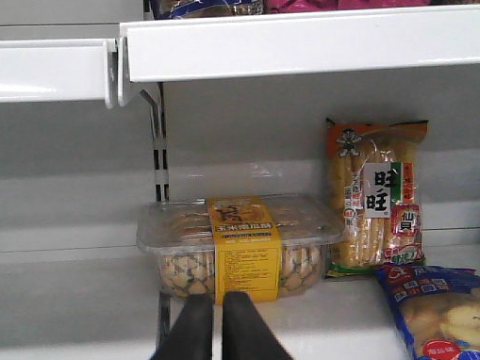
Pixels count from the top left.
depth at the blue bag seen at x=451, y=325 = 43.9 centimetres
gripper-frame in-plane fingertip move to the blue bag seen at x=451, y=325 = Right 22.2 centimetres, down 18.7 centimetres
